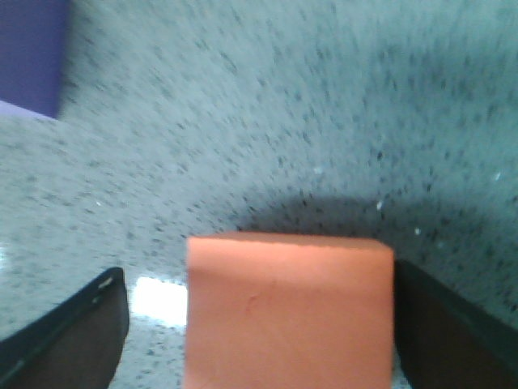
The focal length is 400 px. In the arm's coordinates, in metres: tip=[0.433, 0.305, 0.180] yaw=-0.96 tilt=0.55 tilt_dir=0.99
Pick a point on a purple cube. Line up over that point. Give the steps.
Purple cube: at (33, 56)
Going straight down, the gripper lands at: (266, 294)
Error right in the image ≈ -0.105 m
Error up in the image ≈ 0.098 m
Image right, in the arm's axes = (cos(yaw), sin(yaw)) = (cos(-0.96), sin(-0.96)) = (0.574, -0.819)
Image up, in the arm's axes = (-sin(yaw), cos(yaw)) = (0.819, 0.574)
Move = error right × image right + error up × image up = -0.105 × (0.574, -0.819) + 0.098 × (0.819, 0.574) = (0.020, 0.142) m
New position = tip + move = (0.433, 0.305) + (0.020, 0.142) = (0.453, 0.447) m
Distance to move = √(0.020² + 0.142²) = 0.143 m
Lined up before moving (within 0.02 m)? 0.143 ≥ 0.02, so no
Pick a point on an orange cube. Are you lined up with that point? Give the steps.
Orange cube: at (289, 312)
Going straight down, the gripper lands at: (266, 294)
Error right in the image ≈ 0.007 m
Error up in the image ≈ -0.004 m
Image right, in the arm's axes = (cos(yaw), sin(yaw)) = (cos(-0.96), sin(-0.96)) = (0.574, -0.819)
Image up, in the arm's axes = (-sin(yaw), cos(yaw)) = (0.819, 0.574)
Move = error right × image right + error up × image up = 0.007 × (0.574, -0.819) + (-0.004) × (0.819, 0.574) = (0.001, -0.008) m
New position = tip + move = (0.433, 0.305) + (0.001, -0.008) = (0.434, 0.297) m
Distance to move = √(0.001² + (-0.008)²) = 0.008 m
Lined up (within 0.02 m)? 0.008 < 0.02, so yes
